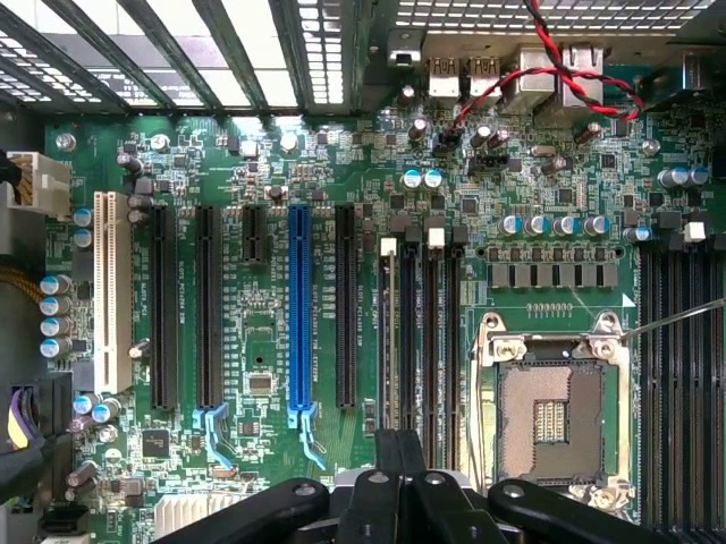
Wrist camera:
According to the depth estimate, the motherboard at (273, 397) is 21 cm from the camera.
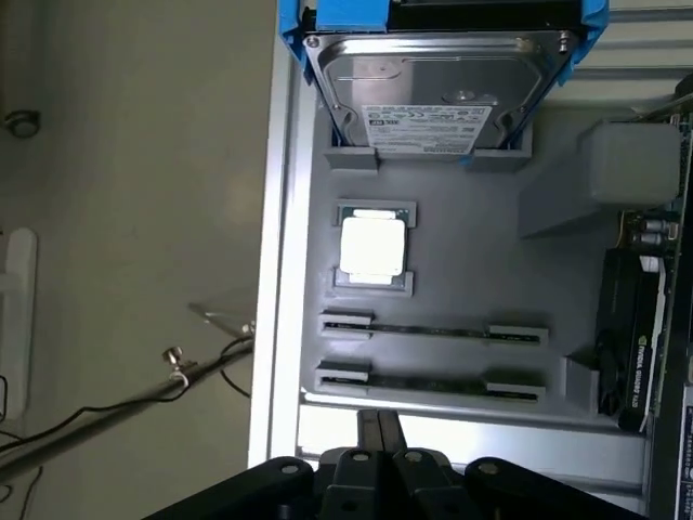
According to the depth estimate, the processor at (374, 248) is 28 cm from the camera.
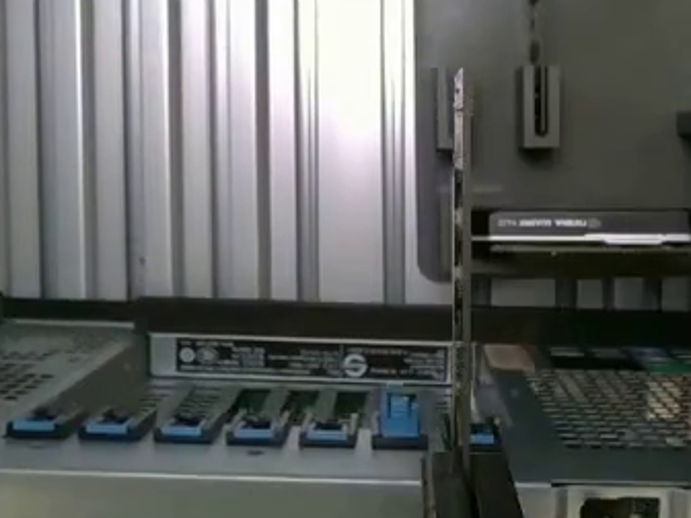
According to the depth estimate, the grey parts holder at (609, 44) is 34 cm from the camera.
